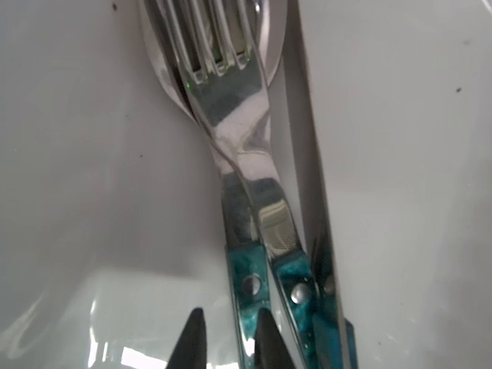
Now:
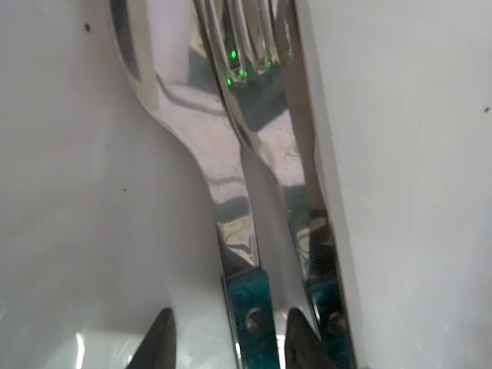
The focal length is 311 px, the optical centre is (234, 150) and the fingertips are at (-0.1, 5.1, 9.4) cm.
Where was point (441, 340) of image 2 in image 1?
[416, 294]
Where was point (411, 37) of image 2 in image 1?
[393, 22]
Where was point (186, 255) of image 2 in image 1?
[196, 215]
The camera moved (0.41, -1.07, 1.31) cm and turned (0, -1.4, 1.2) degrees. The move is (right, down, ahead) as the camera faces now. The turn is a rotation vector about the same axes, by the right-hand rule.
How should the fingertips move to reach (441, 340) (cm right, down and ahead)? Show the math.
Match in image 1: (416, 294)
Lens distortion: small
Without the rotation = (416, 294) rotated by (0, 1.4, -1.2) degrees = (429, 292)
Shift in y = 292 - 340 = -48 px
Pixels from centre = 292 - 150 = 142 px
Depth = (focal length × move down - pixels from centre × move ahead) / shift = (311 × (-1.07) - 142 × 1.31) / (-48) = (-332.77 - 186.02) / (-48) = -518.79 / (-48) = 10.8 cm
Right of the camera ≈ 7.2 cm
Down from the camera ≈ 6.2 cm
Offset = (right, down, depth) - fingertips = (7.2, 6.2, 10.8) - (-0.1, 5.1, 9.4) = (7.3, 1.1, 1.4) cm
Would the fingertips close on that exact spot? no
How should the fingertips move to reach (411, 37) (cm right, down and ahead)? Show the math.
Match in image 1: (393, 22)
Lens distortion: small, but non-square pixels can throw off triangulation
Depth ≈ 9.0 cm
Right of the camera ≈ 5.2 cm
Down from the camera ≈ -3.1 cm
Offset = (right, down, depth) - fingertips = (5.2, -3.1, 9.0) - (-0.1, 5.1, 9.4) = (5.3, -8.2, -0.4) cm
Would the fingertips close on that exact spot? no
